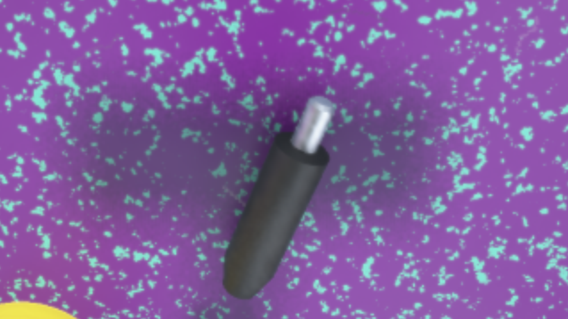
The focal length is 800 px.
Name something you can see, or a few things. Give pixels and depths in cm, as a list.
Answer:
- plug (278,202): 15.8 cm

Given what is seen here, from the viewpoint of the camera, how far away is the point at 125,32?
0.154 m

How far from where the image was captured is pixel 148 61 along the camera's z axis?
15.7cm

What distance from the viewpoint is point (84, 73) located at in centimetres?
15.8

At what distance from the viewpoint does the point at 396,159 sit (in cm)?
16.6
